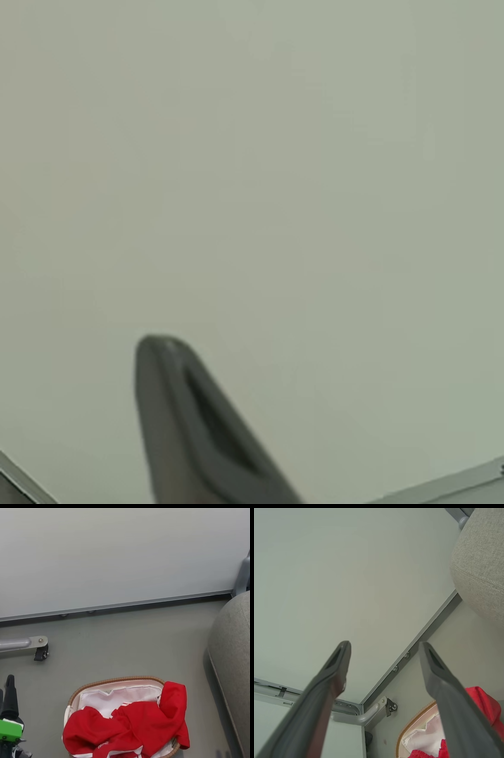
Does the camera see the surface at (365, 356) from a shorter distance than the surface at (83, 61)? Reply YES or NO.
NO.
Is the separation between the surface at (170, 161) and the camera under 1500 millimetres? Reply YES or NO.
YES.
What's the distance to the surface at (266, 73) from the camera position? Reply in plain English.
That's 608 millimetres.
In the actual world, the surface at (501, 256) is how far from the surface at (348, 149)? Reply in plain English.
157 millimetres or so.
Which of these two is further from the camera: the surface at (427, 67), the surface at (501, 256)? Reply in plain English.
The surface at (501, 256) is farther.
How much is the distance from the surface at (365, 356) to the surface at (83, 61)? Reply in plain English.
Just about 356 millimetres.
Please report the distance between the lens and the surface at (348, 149). Reply in plain English.
653 millimetres, roughly.
For the log: distance between the surface at (170, 161) and the surface at (427, 67)? Reply in plain English.
Just about 171 millimetres.
